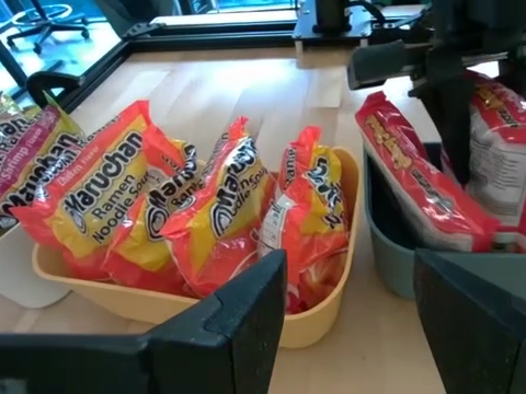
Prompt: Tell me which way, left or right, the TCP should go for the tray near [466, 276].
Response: Right, judging by the image.

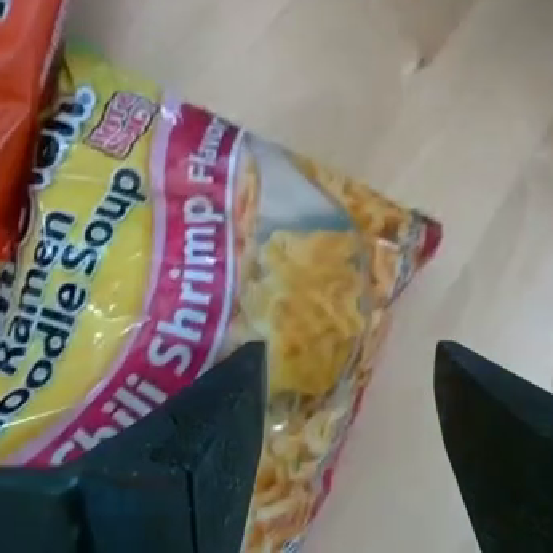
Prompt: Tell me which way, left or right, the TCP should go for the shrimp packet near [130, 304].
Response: Left, judging by the image.

